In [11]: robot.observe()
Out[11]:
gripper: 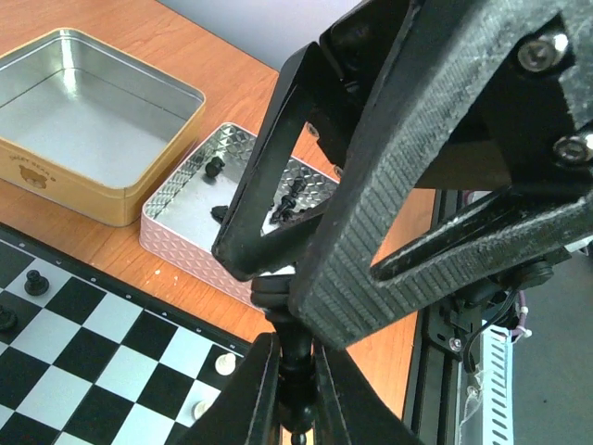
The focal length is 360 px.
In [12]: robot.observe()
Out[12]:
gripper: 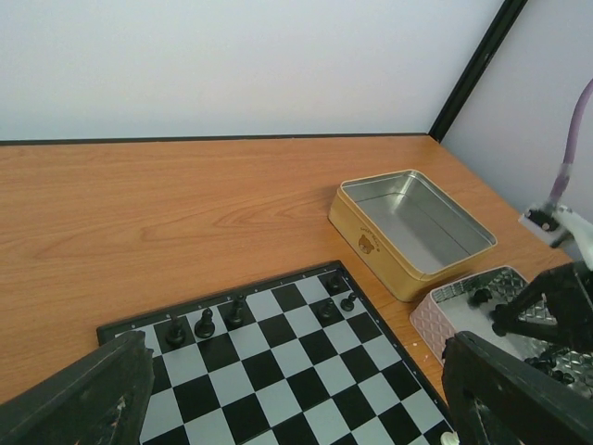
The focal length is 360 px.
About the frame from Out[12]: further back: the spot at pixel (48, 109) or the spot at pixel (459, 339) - The spot at pixel (48, 109).
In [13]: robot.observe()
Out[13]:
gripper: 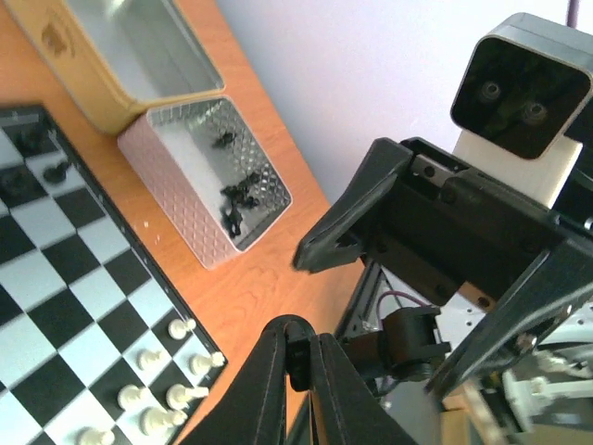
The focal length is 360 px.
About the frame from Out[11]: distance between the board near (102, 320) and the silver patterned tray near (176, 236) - 87 mm.
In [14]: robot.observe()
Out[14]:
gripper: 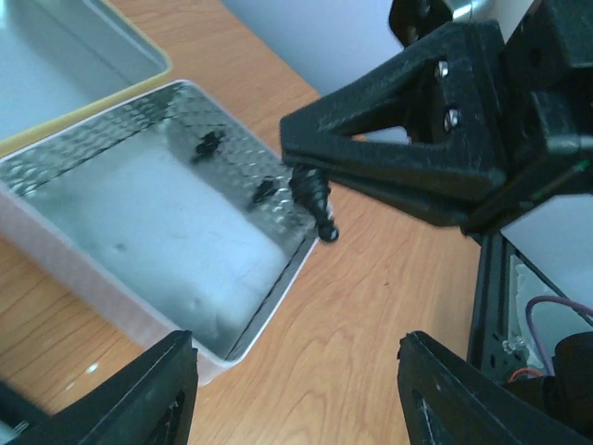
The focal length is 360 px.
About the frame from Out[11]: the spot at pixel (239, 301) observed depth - 351 mm.
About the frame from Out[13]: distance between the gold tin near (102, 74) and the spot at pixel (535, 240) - 350 mm.
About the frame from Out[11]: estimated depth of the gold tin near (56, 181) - 318 mm.
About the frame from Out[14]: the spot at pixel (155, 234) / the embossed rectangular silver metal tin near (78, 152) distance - 76 mm.
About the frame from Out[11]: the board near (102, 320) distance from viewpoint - 282 mm.
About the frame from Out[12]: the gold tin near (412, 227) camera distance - 583 mm.
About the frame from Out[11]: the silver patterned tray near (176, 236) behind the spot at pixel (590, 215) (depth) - 239 mm.
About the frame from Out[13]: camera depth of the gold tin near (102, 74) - 320 mm.
